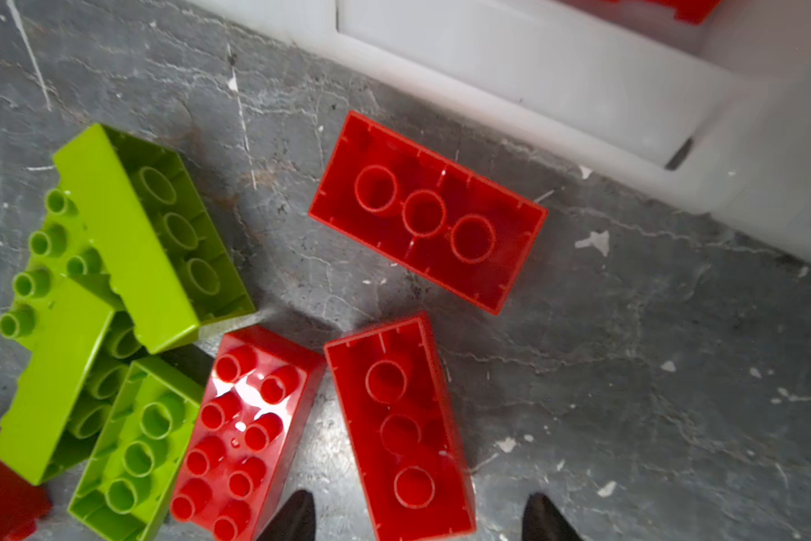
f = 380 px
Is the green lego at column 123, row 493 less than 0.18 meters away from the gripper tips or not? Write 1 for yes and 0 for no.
1

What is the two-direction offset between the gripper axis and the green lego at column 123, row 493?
left: 0.113 meters, down: 0.043 meters

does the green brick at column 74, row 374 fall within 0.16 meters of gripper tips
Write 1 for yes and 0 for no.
1

